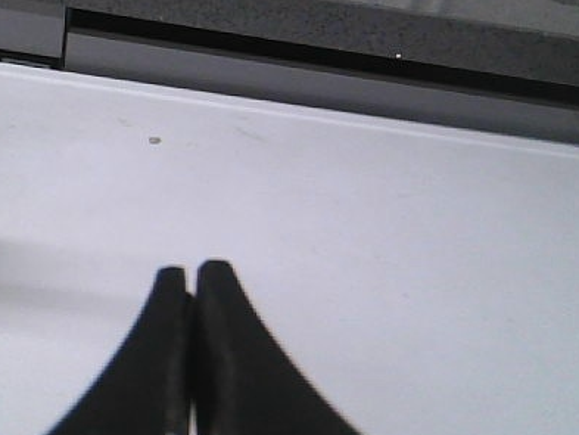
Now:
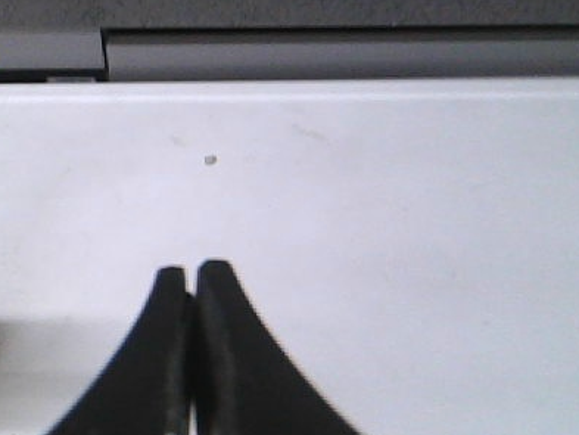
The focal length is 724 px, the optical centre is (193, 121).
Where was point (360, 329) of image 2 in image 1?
[286, 285]
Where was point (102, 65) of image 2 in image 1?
[58, 54]
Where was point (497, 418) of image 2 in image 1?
[414, 369]
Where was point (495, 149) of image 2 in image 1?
[424, 171]
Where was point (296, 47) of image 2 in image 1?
[248, 63]
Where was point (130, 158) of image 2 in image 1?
[76, 126]
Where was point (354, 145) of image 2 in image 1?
[293, 149]
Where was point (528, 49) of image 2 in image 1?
[457, 98]
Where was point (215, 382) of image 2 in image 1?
on the gripper
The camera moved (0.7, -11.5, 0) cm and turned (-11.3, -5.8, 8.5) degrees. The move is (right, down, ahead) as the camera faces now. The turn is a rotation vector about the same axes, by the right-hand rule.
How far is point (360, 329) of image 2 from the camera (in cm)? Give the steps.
Same point in image 1: (286, 285)
Lens distortion: small
Without the rotation = (286, 285) rotated by (11.3, 5.8, -8.5) degrees = (371, 121)
Disparity in y = 121 - 329 = -208 px
Pixels from centre = 121 - 121 = 0 px
Depth = (focal length * move down - pixels from centre * move ahead) / disparity = (724 * (-11.5) - 0 * 0) / (-208) = (-8326 - 0) / (-208) = -8326 / (-208) = 40.0 cm
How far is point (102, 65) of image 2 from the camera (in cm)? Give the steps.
Same point in image 1: (58, 54)
Lens distortion: small
Without the rotation = (58, 54) rotated by (11.3, 5.8, -8.5) degrees = (110, -76)
Disparity in y = -76 - 65 = -141 px
Pixels from centre = -76 - 121 = -197 px
Depth = (focal length * move down - pixels from centre * move ahead) / disparity = (724 * (-11.5) - (-197) * 0) / (-141) = (-8326 - 0) / (-141) = -8326 / (-141) = 59.0 cm
